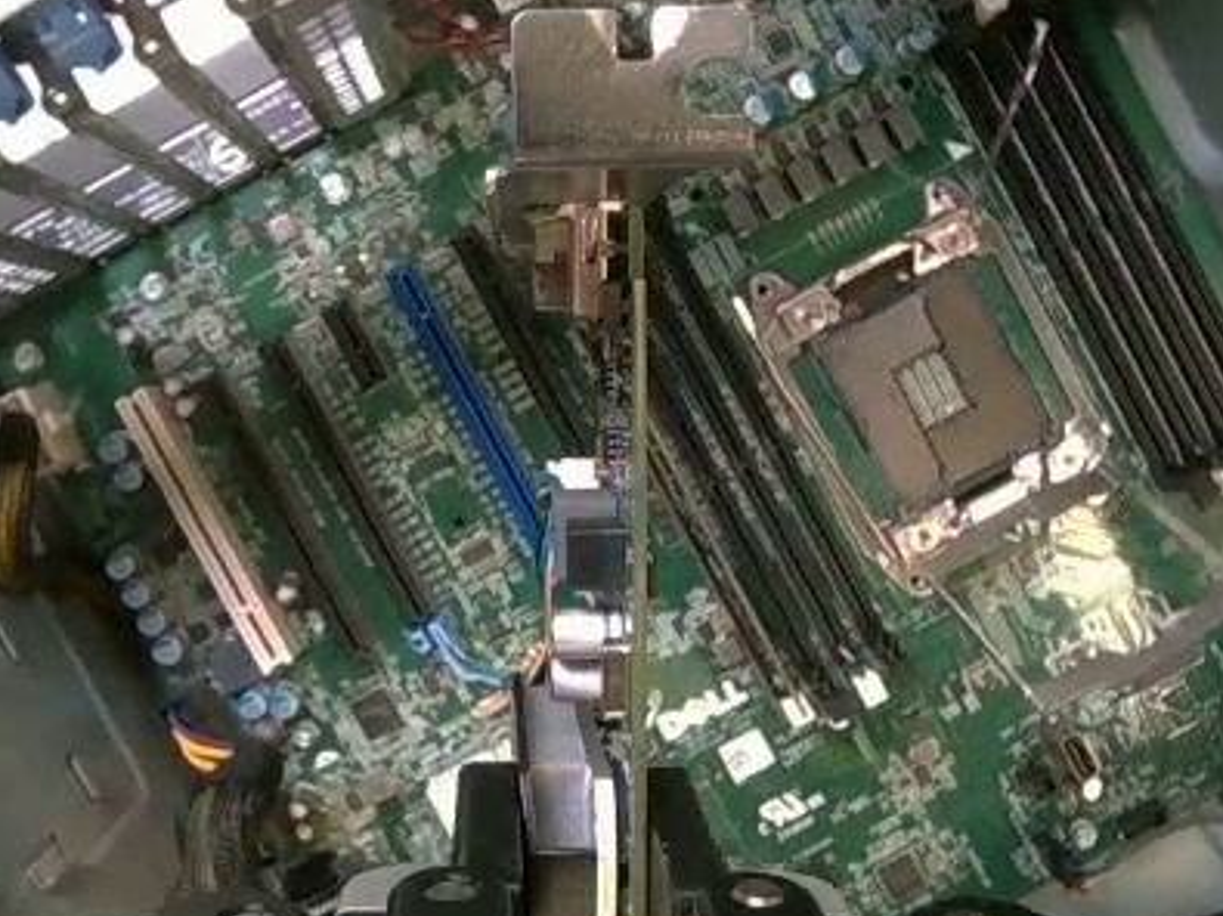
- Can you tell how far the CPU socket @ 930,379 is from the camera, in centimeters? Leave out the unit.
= 34.0
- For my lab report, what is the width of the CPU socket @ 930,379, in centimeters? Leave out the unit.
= 7.5
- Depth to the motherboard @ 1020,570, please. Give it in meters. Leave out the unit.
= 0.341
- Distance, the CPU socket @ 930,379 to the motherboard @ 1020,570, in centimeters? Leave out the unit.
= 6.0
